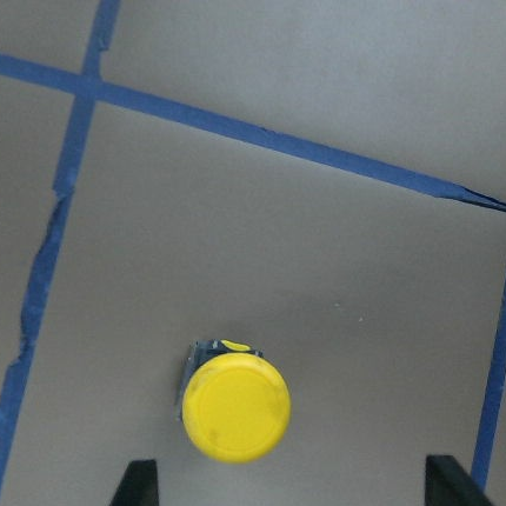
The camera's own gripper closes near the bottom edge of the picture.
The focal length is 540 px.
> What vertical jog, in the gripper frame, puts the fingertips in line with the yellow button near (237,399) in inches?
0.6 inches up
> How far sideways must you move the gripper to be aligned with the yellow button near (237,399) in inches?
0.6 inches left
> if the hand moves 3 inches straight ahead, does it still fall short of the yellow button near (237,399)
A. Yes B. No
B
